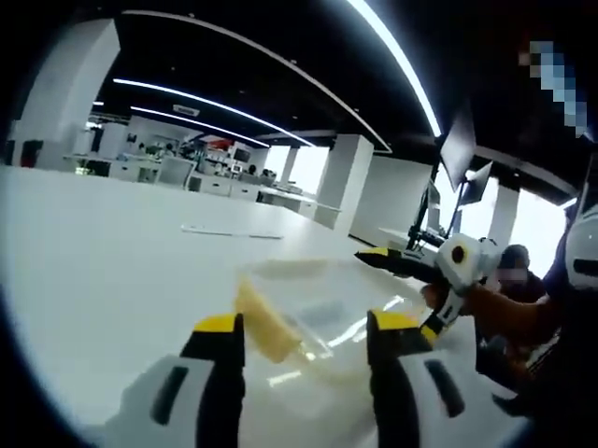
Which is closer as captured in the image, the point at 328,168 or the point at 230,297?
the point at 230,297

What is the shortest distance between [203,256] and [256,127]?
566.1 centimetres

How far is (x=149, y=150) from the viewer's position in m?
3.865

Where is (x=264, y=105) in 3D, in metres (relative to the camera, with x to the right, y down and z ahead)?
(-0.832, -2.612, 3.778)

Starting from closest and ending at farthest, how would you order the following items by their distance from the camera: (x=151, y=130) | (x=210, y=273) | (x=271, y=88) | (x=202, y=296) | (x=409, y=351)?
(x=409, y=351) → (x=202, y=296) → (x=210, y=273) → (x=271, y=88) → (x=151, y=130)

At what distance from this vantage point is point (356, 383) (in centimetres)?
14.0

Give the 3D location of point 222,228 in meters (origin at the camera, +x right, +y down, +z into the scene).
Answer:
(-0.213, 0.013, 0.501)

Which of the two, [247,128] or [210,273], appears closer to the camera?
[210,273]

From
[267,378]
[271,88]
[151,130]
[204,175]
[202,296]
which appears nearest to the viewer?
[267,378]

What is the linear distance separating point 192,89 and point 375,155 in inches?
192.85

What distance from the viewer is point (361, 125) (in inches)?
144.96

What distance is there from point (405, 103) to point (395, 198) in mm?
2486

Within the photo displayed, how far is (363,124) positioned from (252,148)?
3402 millimetres

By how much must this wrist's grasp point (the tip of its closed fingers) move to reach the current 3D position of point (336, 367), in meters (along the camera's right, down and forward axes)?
(0.038, 0.098, 0.037)

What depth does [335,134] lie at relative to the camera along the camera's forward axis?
14.927ft

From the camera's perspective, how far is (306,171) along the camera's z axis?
5.468 meters

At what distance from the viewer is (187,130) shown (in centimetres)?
529.1

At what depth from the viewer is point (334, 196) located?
14.088ft

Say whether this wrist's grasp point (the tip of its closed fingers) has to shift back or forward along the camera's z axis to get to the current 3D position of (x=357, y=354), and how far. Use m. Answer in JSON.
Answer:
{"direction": "forward", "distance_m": 0.062}

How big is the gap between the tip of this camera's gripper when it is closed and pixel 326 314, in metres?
0.152

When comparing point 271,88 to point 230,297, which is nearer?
point 230,297

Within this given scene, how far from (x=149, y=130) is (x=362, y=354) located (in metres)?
7.305

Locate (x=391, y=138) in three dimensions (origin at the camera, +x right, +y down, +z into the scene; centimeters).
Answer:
(198.3, -189.3, 379.8)

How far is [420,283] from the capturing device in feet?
1.697

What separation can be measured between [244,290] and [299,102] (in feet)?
13.323

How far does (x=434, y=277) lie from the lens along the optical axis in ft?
0.779

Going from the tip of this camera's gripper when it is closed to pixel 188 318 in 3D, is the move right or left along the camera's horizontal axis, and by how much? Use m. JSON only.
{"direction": "left", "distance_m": 0.118}
